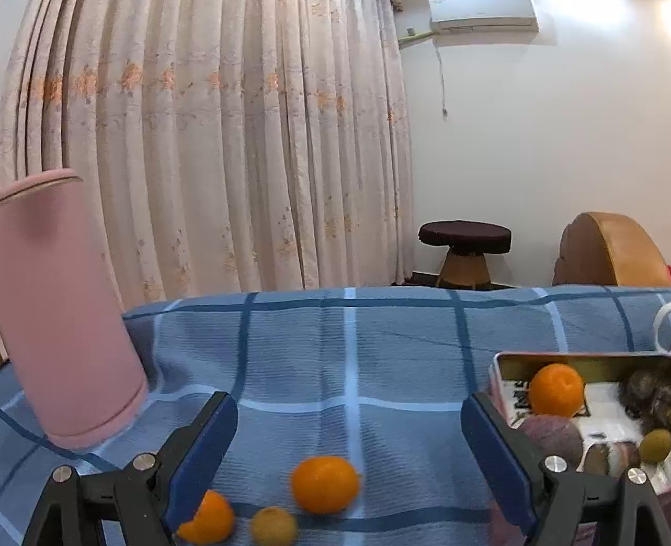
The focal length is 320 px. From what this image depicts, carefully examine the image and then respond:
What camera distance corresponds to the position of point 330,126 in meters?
1.588

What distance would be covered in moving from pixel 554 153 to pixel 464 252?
107.5cm

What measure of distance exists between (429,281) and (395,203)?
27.07 inches

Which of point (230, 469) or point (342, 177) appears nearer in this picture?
point (230, 469)

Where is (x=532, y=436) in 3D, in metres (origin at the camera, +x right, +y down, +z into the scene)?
(0.109, 0.088, 0.136)

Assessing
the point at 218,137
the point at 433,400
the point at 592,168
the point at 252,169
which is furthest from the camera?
the point at 592,168

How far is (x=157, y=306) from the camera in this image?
1.125ft

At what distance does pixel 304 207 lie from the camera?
4.794 ft

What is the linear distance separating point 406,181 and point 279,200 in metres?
1.339

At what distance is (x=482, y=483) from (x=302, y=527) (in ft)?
0.381

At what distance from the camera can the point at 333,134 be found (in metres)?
1.617

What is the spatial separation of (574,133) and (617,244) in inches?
52.53

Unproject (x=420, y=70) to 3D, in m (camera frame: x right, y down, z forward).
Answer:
(0.658, -1.650, 2.164)

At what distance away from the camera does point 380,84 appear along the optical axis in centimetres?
194.7

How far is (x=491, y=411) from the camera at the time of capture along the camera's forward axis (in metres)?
0.089

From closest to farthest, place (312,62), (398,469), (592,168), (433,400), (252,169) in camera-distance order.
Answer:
(398,469) < (433,400) < (252,169) < (312,62) < (592,168)

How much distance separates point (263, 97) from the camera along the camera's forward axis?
1.171 m

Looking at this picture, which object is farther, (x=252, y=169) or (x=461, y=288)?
(x=461, y=288)

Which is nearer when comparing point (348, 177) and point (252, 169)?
point (252, 169)

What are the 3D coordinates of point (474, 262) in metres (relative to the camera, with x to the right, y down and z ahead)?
(0.896, -0.082, 1.951)

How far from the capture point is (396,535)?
12.6 centimetres

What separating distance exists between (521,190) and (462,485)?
7.980 feet

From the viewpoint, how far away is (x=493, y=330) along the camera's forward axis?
0.274 metres
